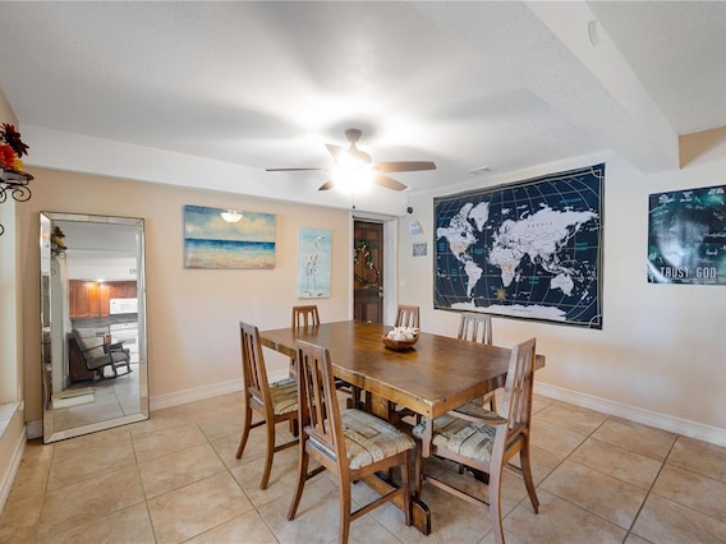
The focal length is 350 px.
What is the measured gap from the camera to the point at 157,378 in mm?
3375

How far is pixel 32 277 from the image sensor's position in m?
2.80

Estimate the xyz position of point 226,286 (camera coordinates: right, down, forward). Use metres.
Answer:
(-1.43, 0.16, 3.76)

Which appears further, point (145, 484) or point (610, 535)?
point (145, 484)

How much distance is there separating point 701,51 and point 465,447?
2.29 metres

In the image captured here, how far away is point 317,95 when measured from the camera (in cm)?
217

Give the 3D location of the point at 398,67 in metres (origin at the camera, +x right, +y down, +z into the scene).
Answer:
(0.19, -1.08, 1.87)

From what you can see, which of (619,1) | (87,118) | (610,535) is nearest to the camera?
(619,1)

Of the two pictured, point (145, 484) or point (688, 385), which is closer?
point (145, 484)

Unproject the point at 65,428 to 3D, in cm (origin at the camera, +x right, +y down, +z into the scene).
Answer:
(-231, 122, 282)

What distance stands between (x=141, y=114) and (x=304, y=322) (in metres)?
2.09

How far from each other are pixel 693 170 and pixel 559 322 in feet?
5.34

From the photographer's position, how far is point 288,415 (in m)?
2.26

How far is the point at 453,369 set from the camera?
188 centimetres

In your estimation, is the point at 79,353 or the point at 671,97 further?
the point at 79,353

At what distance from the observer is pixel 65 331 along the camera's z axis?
9.47 ft

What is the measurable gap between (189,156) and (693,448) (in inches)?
188

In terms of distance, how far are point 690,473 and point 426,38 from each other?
10.0ft

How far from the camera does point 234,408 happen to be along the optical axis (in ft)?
11.0

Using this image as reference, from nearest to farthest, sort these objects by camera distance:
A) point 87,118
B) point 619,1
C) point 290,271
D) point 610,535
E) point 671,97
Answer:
point 619,1 < point 610,535 < point 671,97 < point 87,118 < point 290,271

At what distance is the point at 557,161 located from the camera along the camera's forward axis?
3.41 meters

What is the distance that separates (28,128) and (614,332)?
198 inches

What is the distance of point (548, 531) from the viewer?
1767mm
